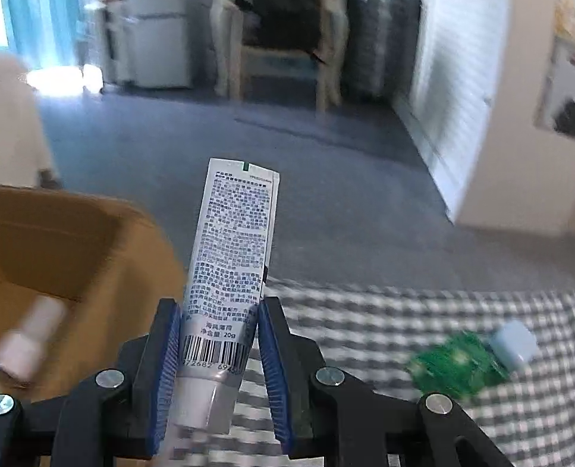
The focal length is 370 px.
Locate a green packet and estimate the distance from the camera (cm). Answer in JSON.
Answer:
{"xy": [456, 365], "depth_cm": 27.5}

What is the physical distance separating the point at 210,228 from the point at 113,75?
248.9cm

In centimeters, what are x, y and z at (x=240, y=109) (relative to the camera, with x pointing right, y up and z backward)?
(-24.5, 68.1, -193.3)

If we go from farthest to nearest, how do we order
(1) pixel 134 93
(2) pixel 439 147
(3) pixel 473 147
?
(1) pixel 134 93
(2) pixel 439 147
(3) pixel 473 147

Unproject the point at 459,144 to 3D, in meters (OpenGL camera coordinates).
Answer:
(0.677, 0.325, -1.273)

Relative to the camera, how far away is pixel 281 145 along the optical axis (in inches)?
64.68

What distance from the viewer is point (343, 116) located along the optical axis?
1961 millimetres

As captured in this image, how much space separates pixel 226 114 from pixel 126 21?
3.081ft

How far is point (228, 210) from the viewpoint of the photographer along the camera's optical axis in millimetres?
147

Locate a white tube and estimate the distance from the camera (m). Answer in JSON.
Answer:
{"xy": [231, 261], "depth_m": 0.135}

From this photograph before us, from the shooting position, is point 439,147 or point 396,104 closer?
point 439,147

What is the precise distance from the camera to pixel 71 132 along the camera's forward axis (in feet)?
5.542

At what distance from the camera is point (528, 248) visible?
1.224m

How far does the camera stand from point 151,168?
1.437 m

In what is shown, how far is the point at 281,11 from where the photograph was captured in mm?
1368

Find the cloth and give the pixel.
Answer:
(548, 439)

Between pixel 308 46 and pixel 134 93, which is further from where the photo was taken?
pixel 134 93

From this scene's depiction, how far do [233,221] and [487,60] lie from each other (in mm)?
1232

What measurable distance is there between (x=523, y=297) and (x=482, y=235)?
1.039m

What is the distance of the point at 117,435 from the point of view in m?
0.060
